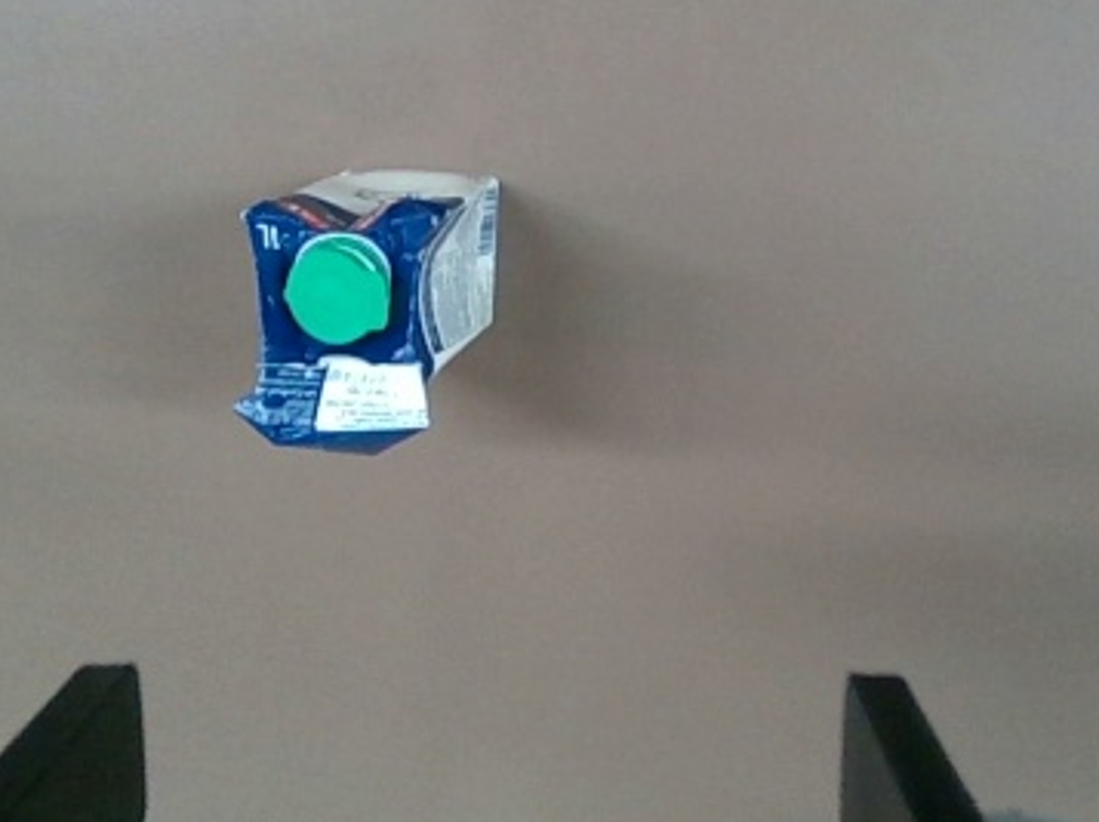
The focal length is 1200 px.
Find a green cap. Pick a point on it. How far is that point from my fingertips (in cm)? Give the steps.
Where the fingertips would meet: at (505, 703), depth ≈ 16.4 cm
Green cap: at (340, 278), depth ≈ 36.0 cm
Ahead = object depth - fingertip depth = 36.0 - 16.4 = 19.6 cm
Right of the fingertips ≈ -6.3 cm
Down from the fingertips ≈ -5.7 cm
Total distance = √(ahead² + right² + down²) = √(19.6² + (-6.3)² + (-5.7)²) = 21.4 cm
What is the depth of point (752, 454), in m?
0.578
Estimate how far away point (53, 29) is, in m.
0.553
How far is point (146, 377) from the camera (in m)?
0.577
